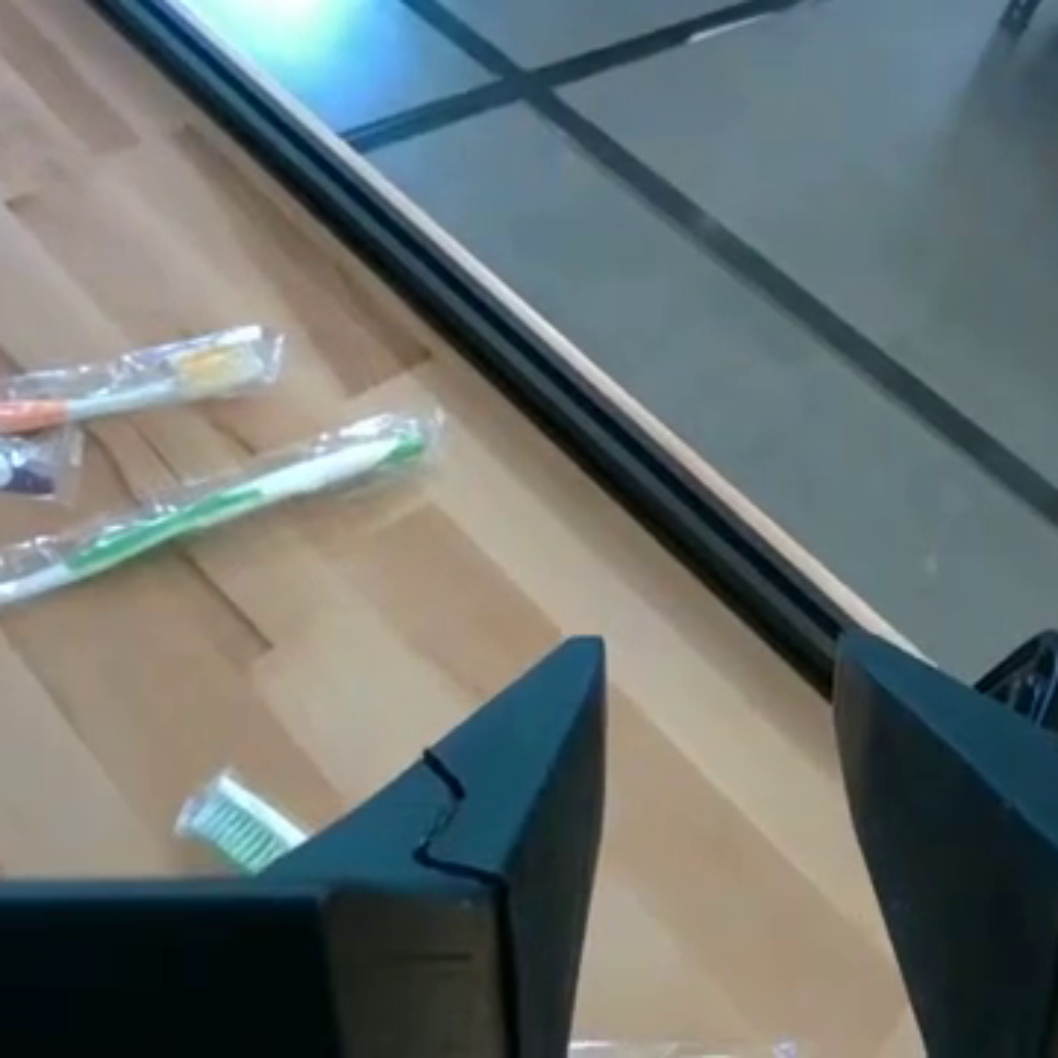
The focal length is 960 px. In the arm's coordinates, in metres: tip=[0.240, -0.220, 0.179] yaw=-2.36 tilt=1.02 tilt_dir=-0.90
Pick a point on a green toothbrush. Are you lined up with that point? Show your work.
Green toothbrush: pixel (101, 545)
Where the gripper would land if lowered vertically: (571, 1006)
Gap right in the picture ≈ -0.156 m
Gap up in the picture ≈ 0.124 m
Picture right, in the arm's axes = (cos(yaw), sin(yaw)) = (cos(-2.36), sin(-2.36)) = (-0.710, -0.704)
Picture up, in the arm's axes = (-sin(yaw), cos(yaw)) = (0.704, -0.710)
Move = gap right × picture right + gap up × picture up = -0.156 × (-0.710, -0.704) + 0.124 × (0.704, -0.710) = (0.198, 0.022) m
New position = tip + move = (0.240, -0.220) + (0.198, 0.022) = (0.438, -0.198) m
Distance to move = √(0.198² + 0.022²) = 0.199 m
Lined up (within 0.02 m)? 0.199 ≥ 0.02, so no
